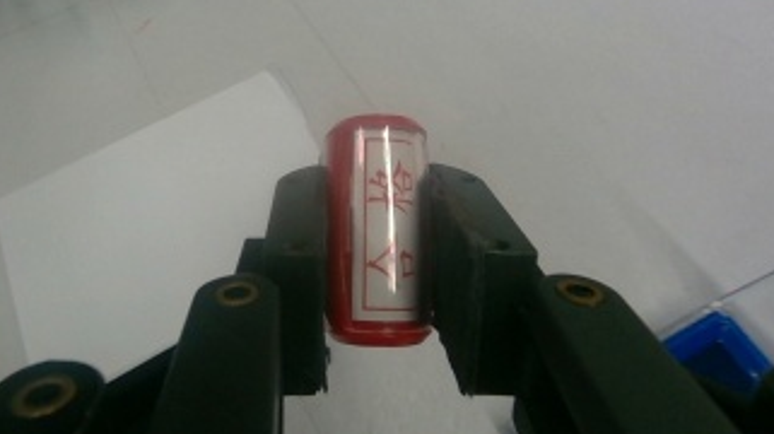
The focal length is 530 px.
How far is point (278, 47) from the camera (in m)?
0.28
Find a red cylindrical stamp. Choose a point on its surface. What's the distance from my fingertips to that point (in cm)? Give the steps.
Where the fingertips would meet: at (370, 210), depth: about 11.2 cm
Red cylindrical stamp: at (377, 317), depth: about 9.3 cm
Forward = object depth - fingertip depth = 9.3 - 11.2 = -1.9 cm
Right of the fingertips: about 0.0 cm
Down from the fingertips: about 1.8 cm
Straight-line distance = sqrt(forward^2 + right^2 + down^2) = sqrt((-1.9)^2 + 0.0^2 + 1.8^2) = 2.6 cm
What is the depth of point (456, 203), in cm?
8.9
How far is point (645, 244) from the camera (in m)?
0.21
